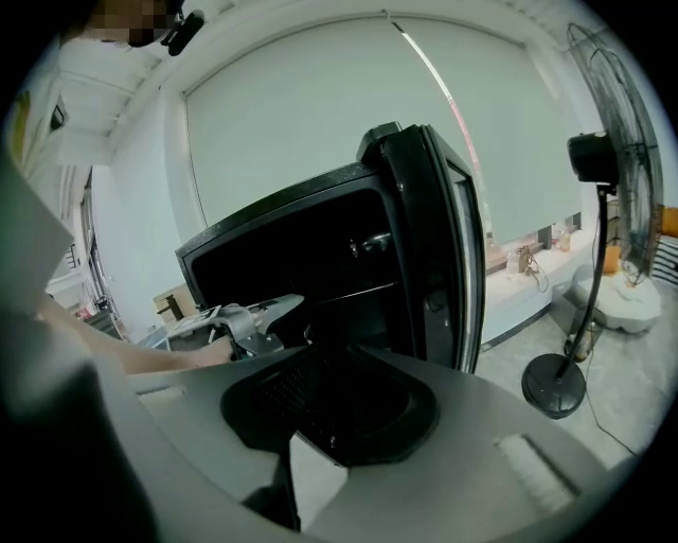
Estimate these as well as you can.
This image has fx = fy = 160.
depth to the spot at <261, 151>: 700 millimetres
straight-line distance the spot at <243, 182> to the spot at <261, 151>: 202 millimetres
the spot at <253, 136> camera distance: 677 millimetres
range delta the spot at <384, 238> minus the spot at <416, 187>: 98 millimetres
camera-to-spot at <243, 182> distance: 755 millimetres
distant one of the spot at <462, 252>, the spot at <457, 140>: The spot at <457, 140>
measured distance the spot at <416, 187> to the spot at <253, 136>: 1036 millimetres
